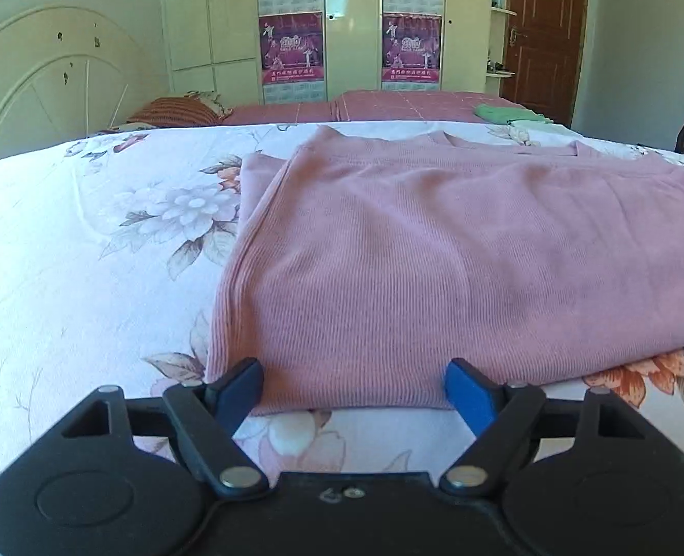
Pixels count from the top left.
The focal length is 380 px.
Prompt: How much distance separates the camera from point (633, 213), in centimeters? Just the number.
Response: 23.7

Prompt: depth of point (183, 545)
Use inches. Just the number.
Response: 1.7

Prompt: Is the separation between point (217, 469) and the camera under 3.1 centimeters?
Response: no

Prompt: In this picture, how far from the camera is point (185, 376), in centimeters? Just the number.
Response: 14.9

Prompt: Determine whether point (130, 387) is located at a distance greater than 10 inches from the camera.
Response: no

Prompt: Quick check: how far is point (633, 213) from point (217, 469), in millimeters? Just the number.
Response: 320

